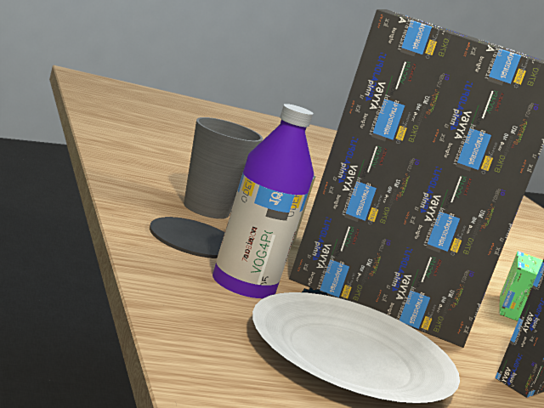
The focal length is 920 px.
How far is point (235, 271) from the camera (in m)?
0.91
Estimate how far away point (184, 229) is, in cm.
103.6
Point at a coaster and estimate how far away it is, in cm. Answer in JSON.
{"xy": [188, 235], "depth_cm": 101.8}
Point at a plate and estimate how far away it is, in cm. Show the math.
Location: (355, 347)
Edges: (254, 307), (457, 388)
Size in the image = √((457 − 254)² + (388 − 307)²) = 219 px
Real size ≈ 19.6 cm
Depth = focal length × real size ÷ size in the image = 920 × 19.6 ÷ 219 = 82.3 cm
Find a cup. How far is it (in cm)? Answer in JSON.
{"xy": [217, 166], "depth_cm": 108.6}
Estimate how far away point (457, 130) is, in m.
0.91
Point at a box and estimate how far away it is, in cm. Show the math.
Location: (424, 175)
Edges: (383, 312), (472, 37)
Size in the image = √((472 − 383)² + (312 − 37)²) = 289 px
Real size ≈ 29.7 cm
Depth = focal length × real size ÷ size in the image = 920 × 29.7 ÷ 289 = 94.5 cm
